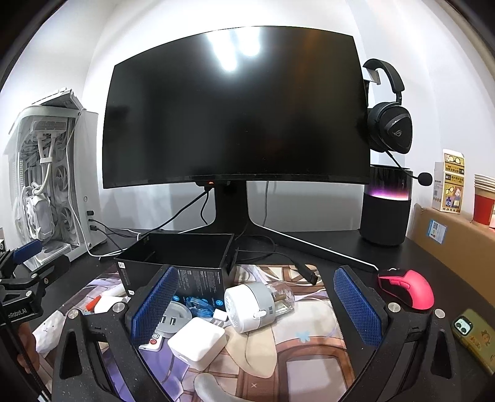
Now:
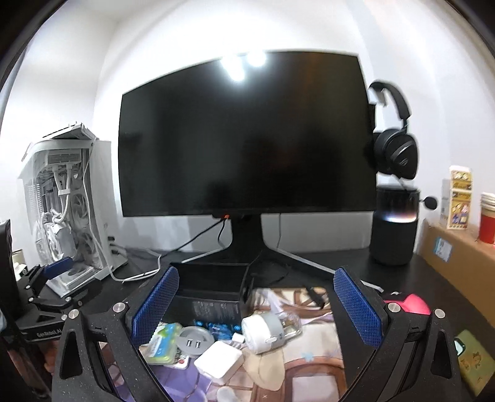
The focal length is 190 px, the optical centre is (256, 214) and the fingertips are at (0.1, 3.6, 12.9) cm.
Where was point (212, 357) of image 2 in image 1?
[190, 337]
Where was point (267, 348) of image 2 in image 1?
[255, 326]
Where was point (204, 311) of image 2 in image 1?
[182, 281]
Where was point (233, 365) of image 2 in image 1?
[214, 346]
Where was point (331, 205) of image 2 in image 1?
[322, 174]
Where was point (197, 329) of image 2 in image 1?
[173, 304]
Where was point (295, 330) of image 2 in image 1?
[286, 305]
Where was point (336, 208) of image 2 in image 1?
[327, 177]
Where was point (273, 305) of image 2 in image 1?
[259, 279]
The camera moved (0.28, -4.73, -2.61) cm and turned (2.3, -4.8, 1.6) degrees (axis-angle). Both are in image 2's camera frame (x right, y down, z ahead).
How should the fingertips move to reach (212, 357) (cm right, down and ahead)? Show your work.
In image 1: (190, 337)
Lens distortion: too large to triangulate
Estimated depth ≈ 19.0 cm
Right of the camera ≈ -5.7 cm
Down from the camera ≈ 18.6 cm
Offset = (right, down, depth) - fingertips = (-5.7, 18.6, 19.0) - (0.1, 3.6, 12.9) = (-5.8, 15.0, 6.1) cm
Between the fingers? no
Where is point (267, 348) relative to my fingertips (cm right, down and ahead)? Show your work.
In image 1: (255, 326)
Lens distortion: too large to triangulate
Estimated depth ≈ 20.4 cm
Right of the camera ≈ 1.4 cm
Down from the camera ≈ 17.7 cm
Offset = (right, down, depth) - fingertips = (1.4, 17.7, 20.4) - (0.1, 3.6, 12.9) = (1.3, 14.1, 7.5) cm
Between the fingers? no
